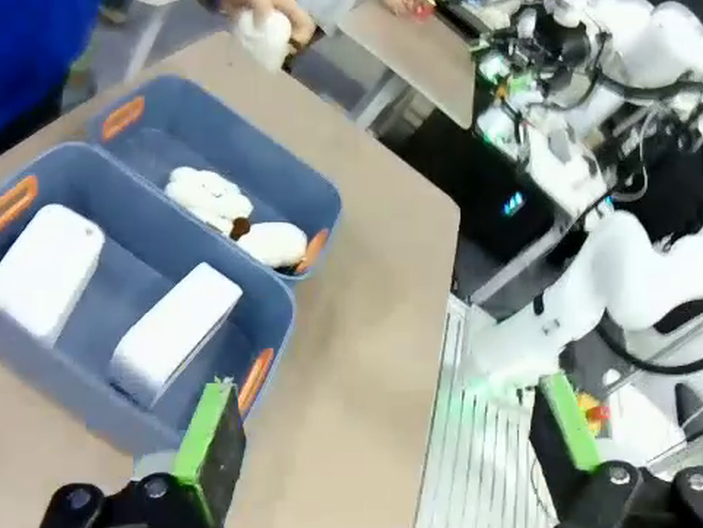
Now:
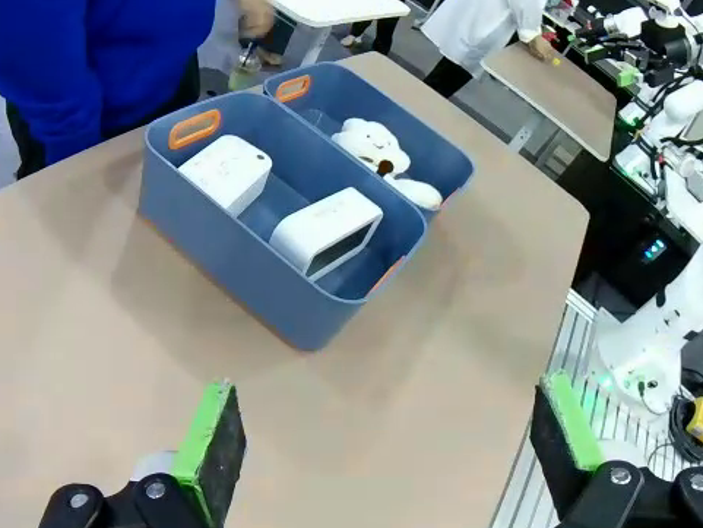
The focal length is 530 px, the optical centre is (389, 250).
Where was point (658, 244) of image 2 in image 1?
[517, 199]
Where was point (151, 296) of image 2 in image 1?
out of view
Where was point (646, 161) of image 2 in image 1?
[510, 126]
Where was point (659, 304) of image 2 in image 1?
[537, 312]
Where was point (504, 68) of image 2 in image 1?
[361, 23]
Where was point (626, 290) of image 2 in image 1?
[484, 241]
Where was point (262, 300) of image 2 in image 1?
[117, 436]
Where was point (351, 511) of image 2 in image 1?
out of view
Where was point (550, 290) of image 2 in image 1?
[426, 320]
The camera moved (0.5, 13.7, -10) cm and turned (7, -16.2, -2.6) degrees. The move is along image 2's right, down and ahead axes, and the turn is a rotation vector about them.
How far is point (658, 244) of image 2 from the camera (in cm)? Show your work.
Match in image 1: (517, 199)
Lens distortion: too large to triangulate
Depth: about 276.7 cm
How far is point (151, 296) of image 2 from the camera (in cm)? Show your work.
Match in image 1: out of view, so can't triangulate
Depth: about 46.6 cm
